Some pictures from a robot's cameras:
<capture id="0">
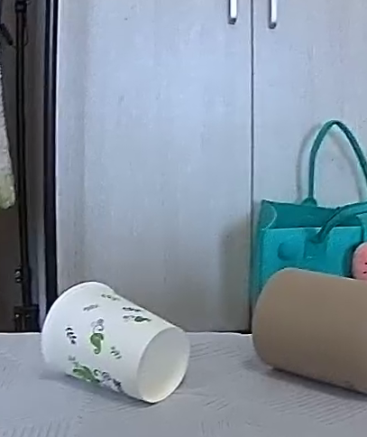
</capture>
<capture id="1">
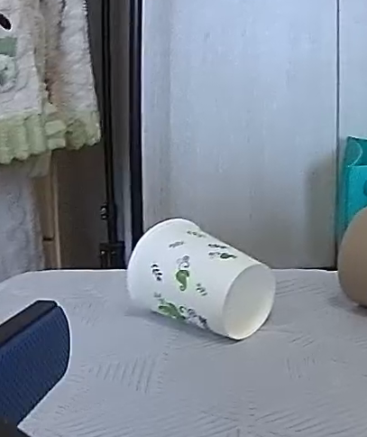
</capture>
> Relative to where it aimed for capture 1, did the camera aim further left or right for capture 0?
Right.
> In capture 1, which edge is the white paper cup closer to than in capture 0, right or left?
Right.
